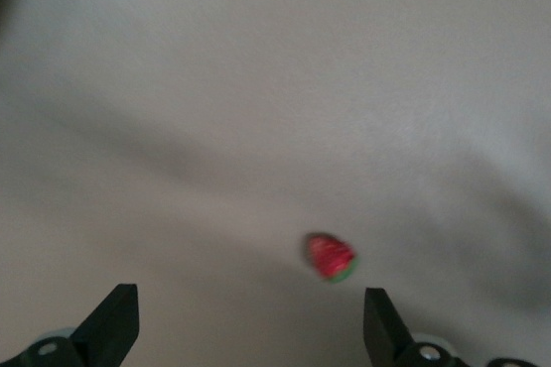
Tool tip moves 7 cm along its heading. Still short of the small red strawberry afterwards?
Yes
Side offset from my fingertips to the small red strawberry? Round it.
Centering the tool tip on the small red strawberry calls for a sideways translation of 5 cm to the right.
